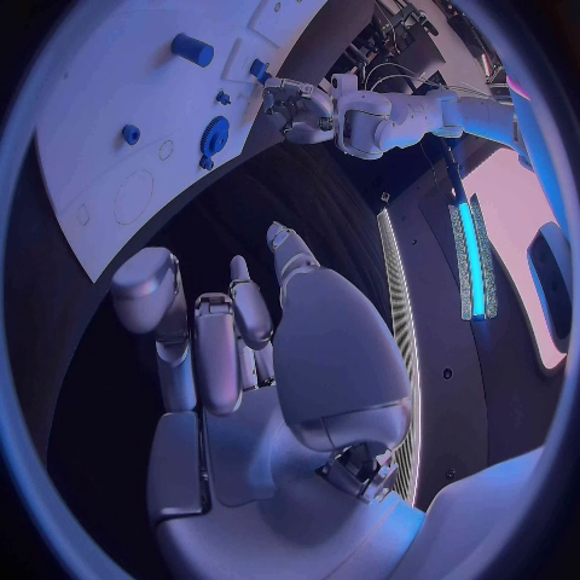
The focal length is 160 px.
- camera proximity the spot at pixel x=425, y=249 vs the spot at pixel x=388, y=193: the spot at pixel x=425, y=249
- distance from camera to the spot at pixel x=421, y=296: 1.24 m
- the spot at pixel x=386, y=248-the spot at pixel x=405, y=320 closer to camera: the spot at pixel x=405, y=320
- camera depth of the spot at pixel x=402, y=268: 1.58 m
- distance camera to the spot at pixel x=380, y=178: 2.24 m
